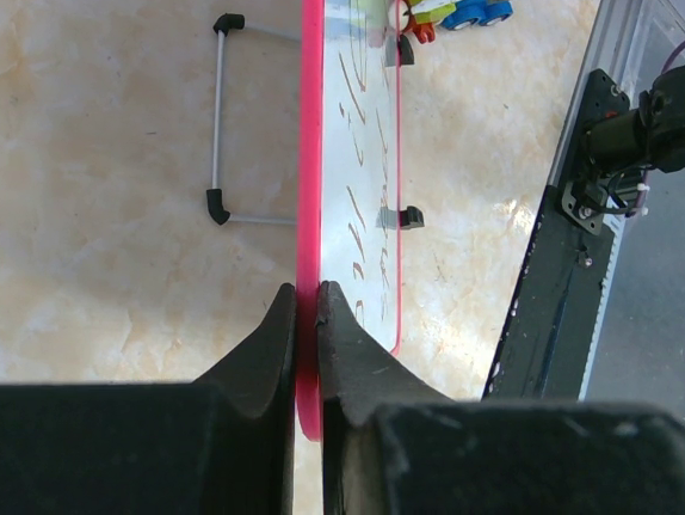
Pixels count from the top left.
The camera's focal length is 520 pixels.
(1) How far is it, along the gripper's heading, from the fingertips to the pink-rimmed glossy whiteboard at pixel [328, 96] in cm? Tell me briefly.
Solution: 4.8 centimeters ahead.
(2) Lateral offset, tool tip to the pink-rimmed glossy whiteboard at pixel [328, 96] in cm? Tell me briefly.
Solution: About 0.5 centimeters right.
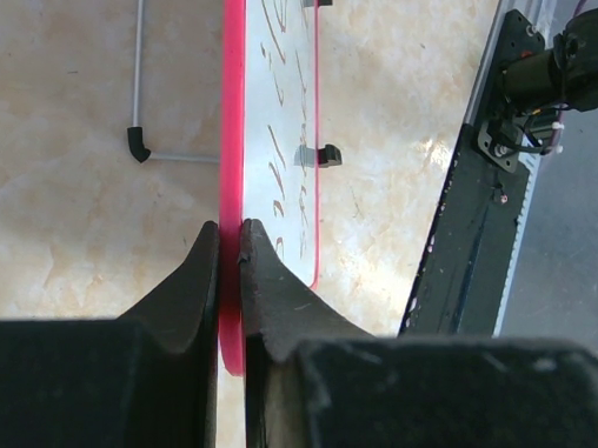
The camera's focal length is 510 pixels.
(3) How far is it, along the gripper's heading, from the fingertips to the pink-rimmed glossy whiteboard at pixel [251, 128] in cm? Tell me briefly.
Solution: 2.6 centimeters ahead.
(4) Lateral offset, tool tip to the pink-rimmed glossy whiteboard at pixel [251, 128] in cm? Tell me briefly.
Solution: About 0.5 centimeters right.
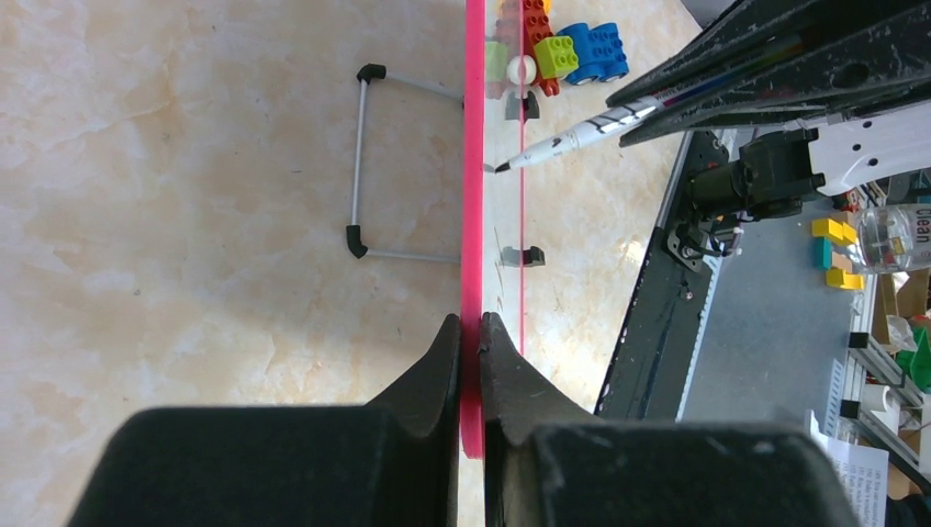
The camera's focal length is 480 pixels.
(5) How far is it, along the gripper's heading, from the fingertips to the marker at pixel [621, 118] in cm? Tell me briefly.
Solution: 8.5 centimeters ahead.
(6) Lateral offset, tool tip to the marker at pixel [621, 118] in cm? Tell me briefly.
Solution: About 5.9 centimeters right.
